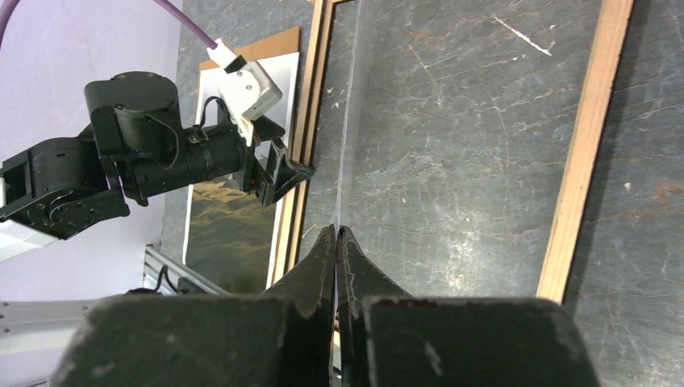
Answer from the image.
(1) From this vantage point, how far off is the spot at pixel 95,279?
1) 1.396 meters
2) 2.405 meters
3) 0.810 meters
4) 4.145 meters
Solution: 3)
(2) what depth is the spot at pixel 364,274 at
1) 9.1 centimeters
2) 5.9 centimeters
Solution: 1)
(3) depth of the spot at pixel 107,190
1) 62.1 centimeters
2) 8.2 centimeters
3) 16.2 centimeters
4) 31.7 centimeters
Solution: 4)
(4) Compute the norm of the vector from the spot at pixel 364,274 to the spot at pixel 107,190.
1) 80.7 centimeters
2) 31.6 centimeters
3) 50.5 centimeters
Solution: 2)
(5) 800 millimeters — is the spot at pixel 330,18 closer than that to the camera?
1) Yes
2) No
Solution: 1)
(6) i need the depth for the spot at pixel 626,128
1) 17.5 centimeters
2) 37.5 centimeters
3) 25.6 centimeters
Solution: 3)
